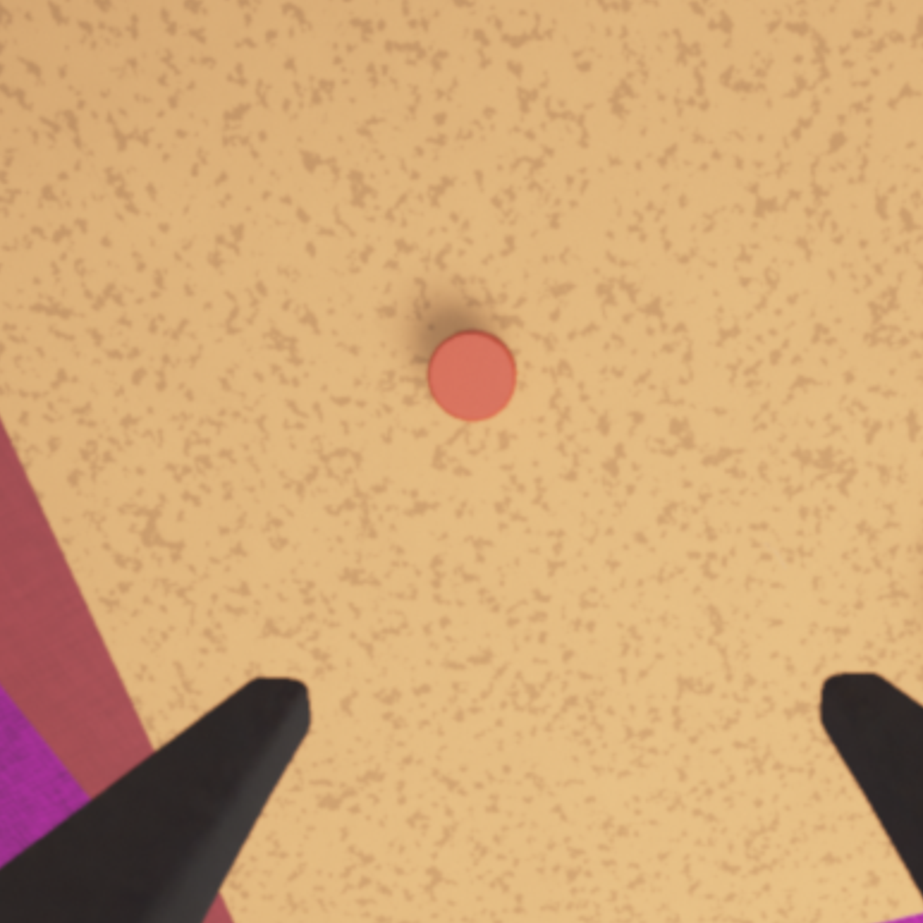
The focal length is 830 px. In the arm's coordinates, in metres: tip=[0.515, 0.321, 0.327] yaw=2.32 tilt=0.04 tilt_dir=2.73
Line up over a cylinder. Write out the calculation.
Cylinder: at (472, 376)
Where the gripper would land: (537, 417)
Error right in the image ≈ -0.025 m
Error up in the image ≈ 0.019 m
Image right, in the arm's axes = (cos(yaw), sin(yaw)) = (cos(2.32), sin(2.32)) = (-0.681, 0.732)
Image up, in the arm's axes = (-sin(yaw), cos(yaw)) = (-0.732, -0.681)
Move = error right * image right + error up * image up = -0.025 * (-0.681, 0.732) + 0.019 * (-0.732, -0.681) = (0.003, -0.031) m
Goal = tip + move = (0.515, 0.321) + (0.003, -0.031) = (0.518, 0.290) m
Length of the move = sqrt(0.003^2 + (-0.031)^2) = 0.031 m
Lined up to begin with (within 0.02 m)? 0.031 >= 0.02, so no
